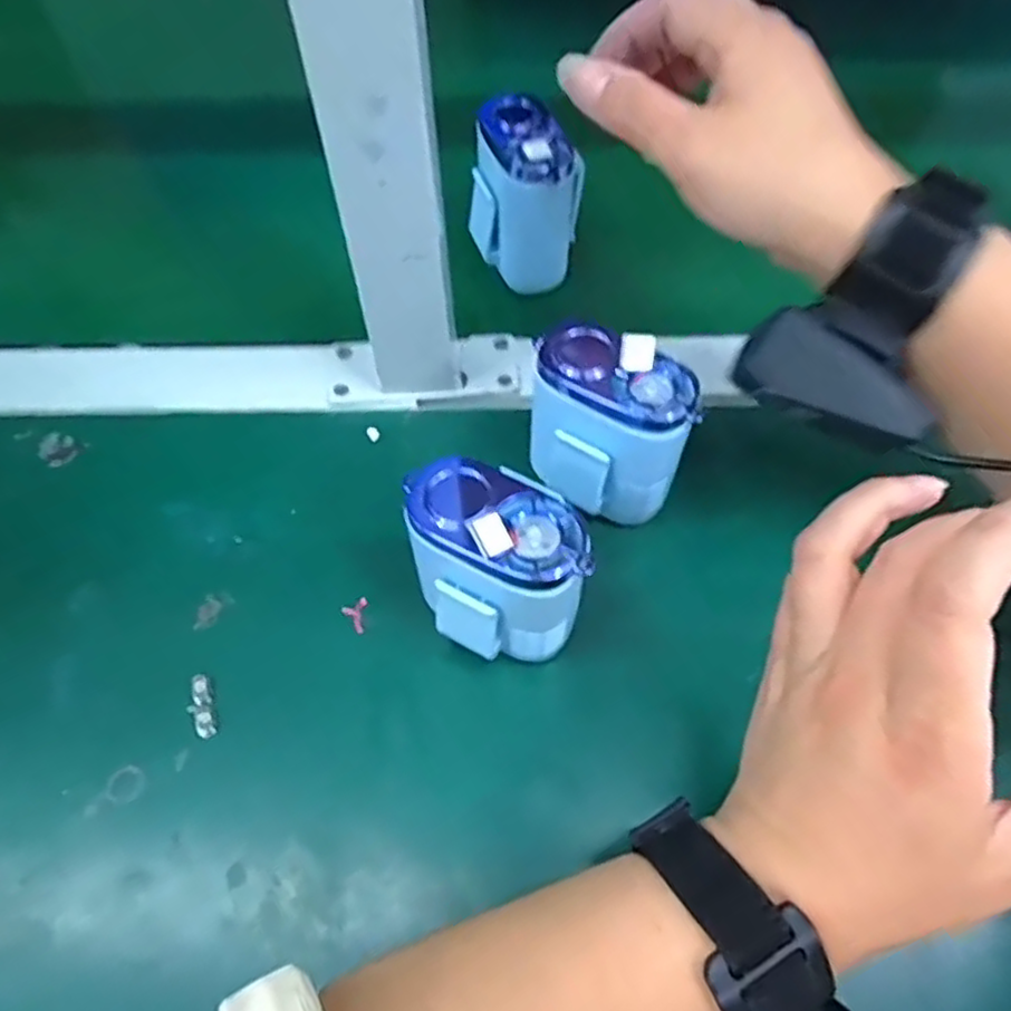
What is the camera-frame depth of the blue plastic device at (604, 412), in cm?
32.6
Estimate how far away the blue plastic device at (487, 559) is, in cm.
29.9
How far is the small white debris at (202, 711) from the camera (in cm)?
31.2
